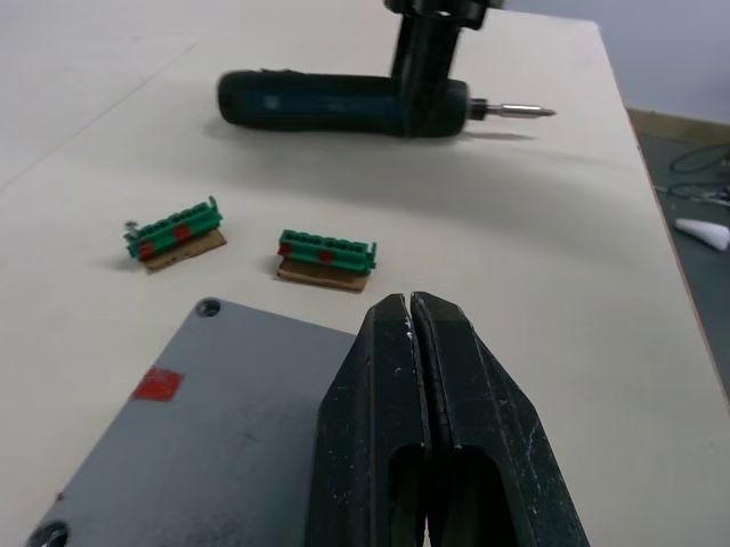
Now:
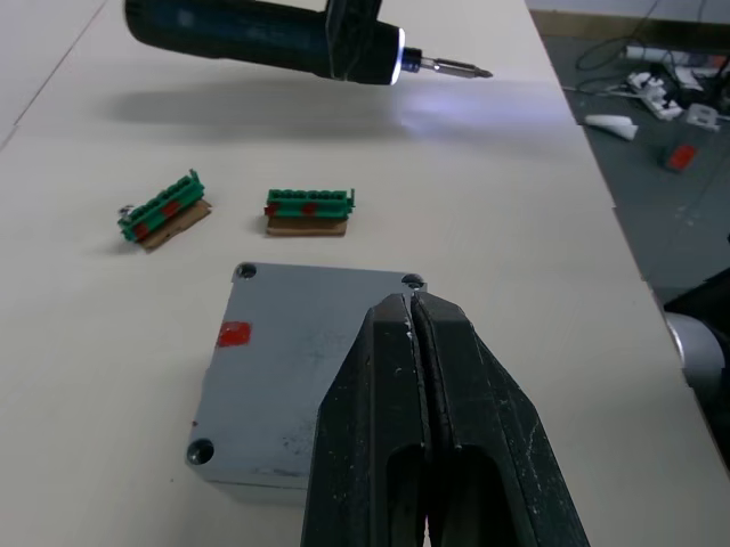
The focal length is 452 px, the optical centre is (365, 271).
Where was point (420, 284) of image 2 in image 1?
hidden
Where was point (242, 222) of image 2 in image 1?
[254, 260]
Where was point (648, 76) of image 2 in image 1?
out of view
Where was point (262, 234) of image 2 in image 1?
[272, 275]
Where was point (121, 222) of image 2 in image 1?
[127, 237]
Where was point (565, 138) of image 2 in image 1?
[639, 227]
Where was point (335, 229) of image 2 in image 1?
[353, 283]
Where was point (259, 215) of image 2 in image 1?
[274, 256]
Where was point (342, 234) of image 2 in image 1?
[360, 290]
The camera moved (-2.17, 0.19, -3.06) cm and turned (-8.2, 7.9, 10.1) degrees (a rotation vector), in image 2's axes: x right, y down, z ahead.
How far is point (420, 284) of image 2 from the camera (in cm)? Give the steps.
Match in image 1: hidden, so can't triangulate
Estimated depth: about 15.0 cm
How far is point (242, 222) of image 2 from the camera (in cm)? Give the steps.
Match in image 1: (254, 260)
Lens distortion: small
Without the rotation = (254, 260) rotated by (8.2, -7.9, -10.1) degrees = (178, 219)
Shift in x = 178 - 242 = -64 px
Pixels from centre = 178 - 365 = -187 px
Depth = (focal length * move right - pixels from centre * move ahead) / shift = (452 * (-2.17) - (-187) * (-3.06)) / (-64) = (-980.84 - 572.22) / (-64) = -1553.06 / (-64) = 24.3 cm
